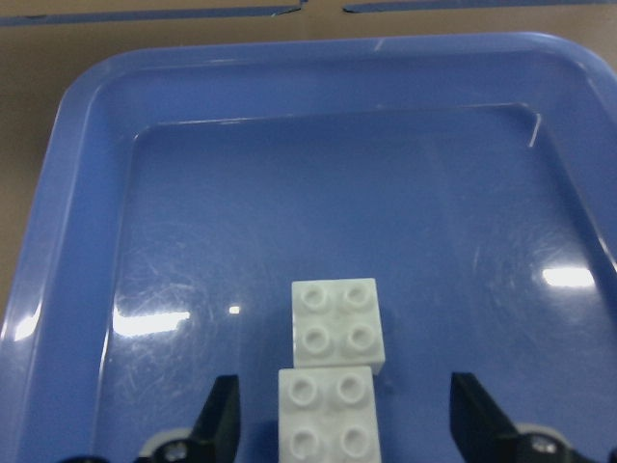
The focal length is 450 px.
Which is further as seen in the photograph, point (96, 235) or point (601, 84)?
point (601, 84)

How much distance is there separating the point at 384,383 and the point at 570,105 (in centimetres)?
16.9

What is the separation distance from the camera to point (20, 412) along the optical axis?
0.135 m

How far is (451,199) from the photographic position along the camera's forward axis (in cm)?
21.5

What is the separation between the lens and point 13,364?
14.1cm

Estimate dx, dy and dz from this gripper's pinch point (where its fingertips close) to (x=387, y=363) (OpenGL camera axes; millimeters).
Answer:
(18, 7, -15)

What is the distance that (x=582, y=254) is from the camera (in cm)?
20.0

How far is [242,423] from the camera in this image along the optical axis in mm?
163

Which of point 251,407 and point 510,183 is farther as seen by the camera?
point 510,183

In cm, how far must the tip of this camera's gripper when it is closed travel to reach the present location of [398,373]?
2.5

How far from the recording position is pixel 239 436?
5.84 inches

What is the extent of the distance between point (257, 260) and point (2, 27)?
245 mm

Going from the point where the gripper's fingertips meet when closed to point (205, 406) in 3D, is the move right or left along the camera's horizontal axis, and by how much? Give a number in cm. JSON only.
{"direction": "left", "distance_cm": 4.2}

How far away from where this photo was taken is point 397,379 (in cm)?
17.1

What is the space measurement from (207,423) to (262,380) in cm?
5.2

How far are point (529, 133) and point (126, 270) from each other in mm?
213

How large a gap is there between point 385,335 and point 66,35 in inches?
10.59

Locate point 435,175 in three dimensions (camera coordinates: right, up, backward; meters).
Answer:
(0.060, 0.027, -0.223)

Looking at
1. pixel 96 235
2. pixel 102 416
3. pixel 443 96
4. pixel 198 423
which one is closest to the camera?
pixel 198 423

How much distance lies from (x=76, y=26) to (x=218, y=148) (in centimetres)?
14.8

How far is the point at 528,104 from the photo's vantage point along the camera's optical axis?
9.64 inches

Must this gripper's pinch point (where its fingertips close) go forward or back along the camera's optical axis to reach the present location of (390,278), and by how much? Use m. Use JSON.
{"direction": "forward", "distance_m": 0.033}

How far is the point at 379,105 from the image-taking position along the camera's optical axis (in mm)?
244

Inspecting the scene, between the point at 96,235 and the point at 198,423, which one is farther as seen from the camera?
the point at 96,235

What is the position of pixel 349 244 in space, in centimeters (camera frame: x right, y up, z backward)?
(1.6, -0.7, -20.1)

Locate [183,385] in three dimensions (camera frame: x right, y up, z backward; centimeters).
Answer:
(-5.0, -5.9, -16.9)

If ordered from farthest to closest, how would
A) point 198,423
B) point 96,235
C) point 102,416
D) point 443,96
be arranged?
point 443,96, point 96,235, point 102,416, point 198,423
